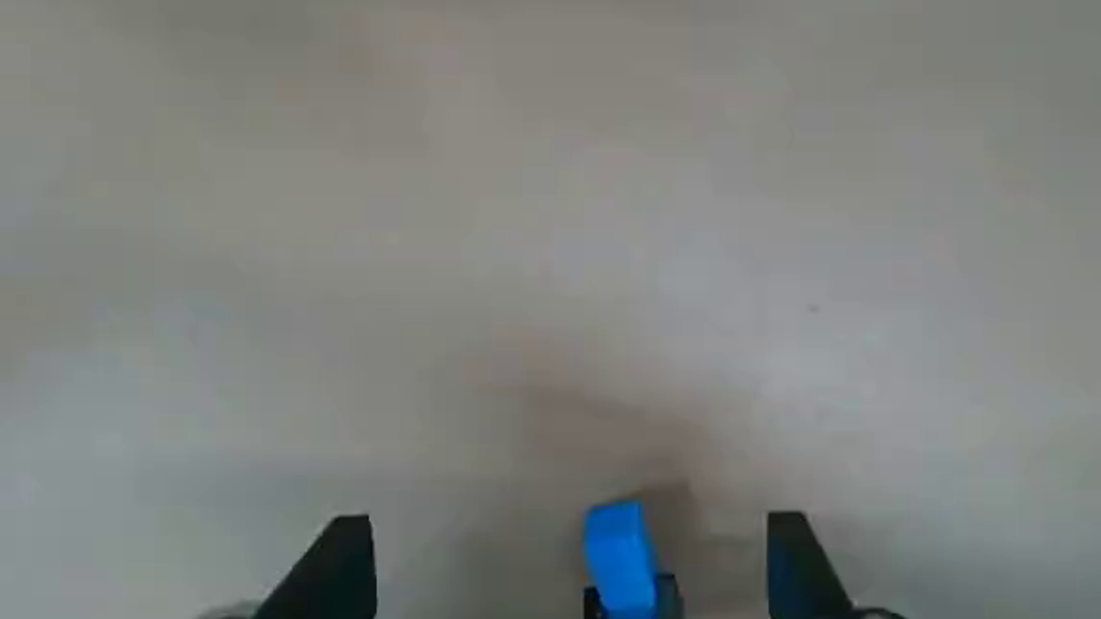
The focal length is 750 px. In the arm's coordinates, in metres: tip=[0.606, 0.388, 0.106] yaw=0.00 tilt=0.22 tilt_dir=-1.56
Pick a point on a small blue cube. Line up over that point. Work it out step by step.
Small blue cube: pixel (621, 558)
Where the gripper would land: (592, 326)
Gap right in the picture ~ 0.010 m
Gap up in the picture ~ -0.072 m
Picture right, in the arm's axes = (cos(yaw), sin(yaw)) = (cos(0.00), sin(0.00)) = (1.000, 0.000)
Picture up, in the arm's axes = (-sin(yaw), cos(yaw)) = (0.000, 1.000)
Move = gap right * picture right + gap up * picture up = 0.010 * (1.000, 0.000) + (-0.072) * (0.000, 1.000) = (0.010, -0.072) m
New position = tip + move = (0.606, 0.388) + (0.010, -0.072) = (0.616, 0.316) m
Length of the move = sqrt(0.010**2 + (-0.072)**2) = 0.073 m
Lined up before the move (within 0.02 m)? 0.073 >= 0.02, so no
